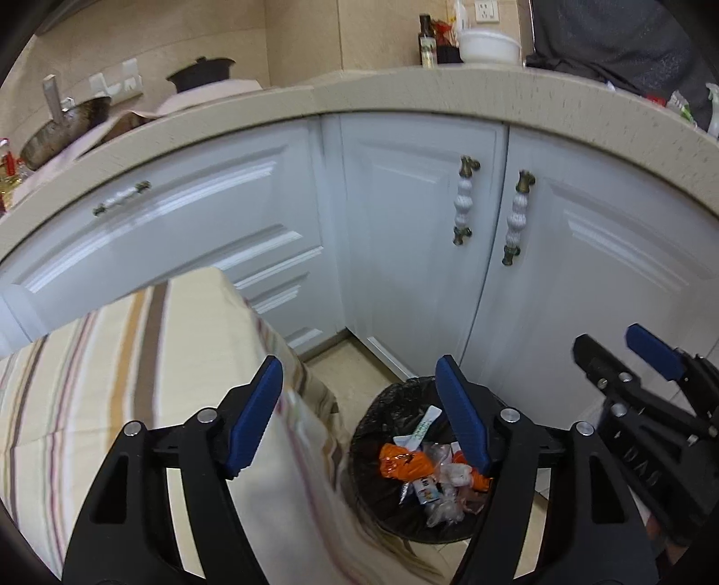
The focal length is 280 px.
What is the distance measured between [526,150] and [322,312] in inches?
26.00

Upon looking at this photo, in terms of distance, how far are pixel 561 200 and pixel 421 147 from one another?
0.206 meters

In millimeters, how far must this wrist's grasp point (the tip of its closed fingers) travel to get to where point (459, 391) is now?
55

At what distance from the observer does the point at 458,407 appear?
86 mm

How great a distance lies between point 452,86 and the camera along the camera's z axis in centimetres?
23.9

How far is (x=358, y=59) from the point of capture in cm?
52.2

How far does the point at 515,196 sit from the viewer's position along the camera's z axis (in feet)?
0.833

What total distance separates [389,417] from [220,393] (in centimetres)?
31.6

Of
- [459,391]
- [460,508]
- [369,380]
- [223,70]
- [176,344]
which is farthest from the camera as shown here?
[369,380]

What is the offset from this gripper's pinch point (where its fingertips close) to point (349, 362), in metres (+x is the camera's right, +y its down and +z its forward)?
(-0.036, 0.203, 0.777)

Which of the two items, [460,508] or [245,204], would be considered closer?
[460,508]

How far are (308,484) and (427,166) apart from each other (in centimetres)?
39.6

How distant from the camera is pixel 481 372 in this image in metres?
0.457

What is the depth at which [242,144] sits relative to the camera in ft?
1.420

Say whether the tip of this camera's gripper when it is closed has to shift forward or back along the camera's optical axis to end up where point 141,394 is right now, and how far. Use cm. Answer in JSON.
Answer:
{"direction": "forward", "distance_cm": 4.1}

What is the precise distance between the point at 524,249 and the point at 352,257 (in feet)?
1.409

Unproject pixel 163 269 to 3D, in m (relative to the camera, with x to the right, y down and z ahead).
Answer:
(-0.386, -0.042, 0.444)

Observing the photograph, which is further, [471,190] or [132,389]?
[471,190]

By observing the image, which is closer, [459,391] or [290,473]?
[459,391]

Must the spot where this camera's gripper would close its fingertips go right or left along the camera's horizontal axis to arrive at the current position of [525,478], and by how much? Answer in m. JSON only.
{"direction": "right", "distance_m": 0.040}

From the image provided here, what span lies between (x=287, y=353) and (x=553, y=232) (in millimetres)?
382

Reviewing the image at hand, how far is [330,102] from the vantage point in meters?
0.423

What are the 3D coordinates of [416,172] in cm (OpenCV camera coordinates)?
(8.3, -17.7, 38.3)

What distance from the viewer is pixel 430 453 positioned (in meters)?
0.371

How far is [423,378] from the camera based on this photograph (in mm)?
437

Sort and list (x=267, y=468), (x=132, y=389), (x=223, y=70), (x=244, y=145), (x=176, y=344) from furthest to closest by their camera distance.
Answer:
(x=223, y=70) > (x=244, y=145) > (x=176, y=344) > (x=132, y=389) > (x=267, y=468)

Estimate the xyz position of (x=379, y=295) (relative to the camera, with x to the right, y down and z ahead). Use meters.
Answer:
(0.043, 0.010, 0.632)
